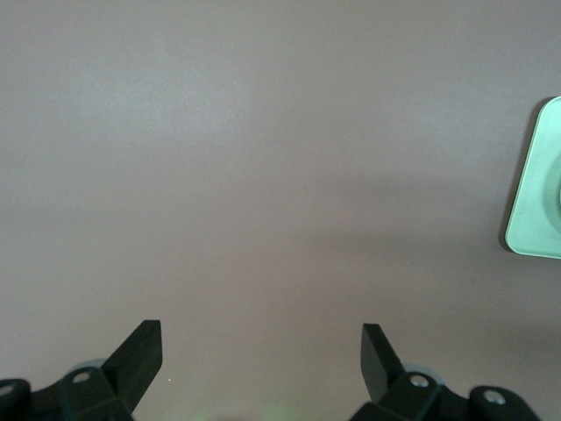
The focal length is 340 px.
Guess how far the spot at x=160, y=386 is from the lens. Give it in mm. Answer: Estimated at 655 mm.
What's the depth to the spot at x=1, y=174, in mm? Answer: The spot at x=1, y=174 sits about 571 mm away.
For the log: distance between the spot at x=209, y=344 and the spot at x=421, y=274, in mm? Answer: Somewhere around 410 mm.
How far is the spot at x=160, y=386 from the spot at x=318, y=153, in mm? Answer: Straight line: 534 mm.
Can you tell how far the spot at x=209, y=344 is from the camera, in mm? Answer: Maybe 636 mm.
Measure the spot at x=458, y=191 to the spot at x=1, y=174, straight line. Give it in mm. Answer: Approximately 778 mm.
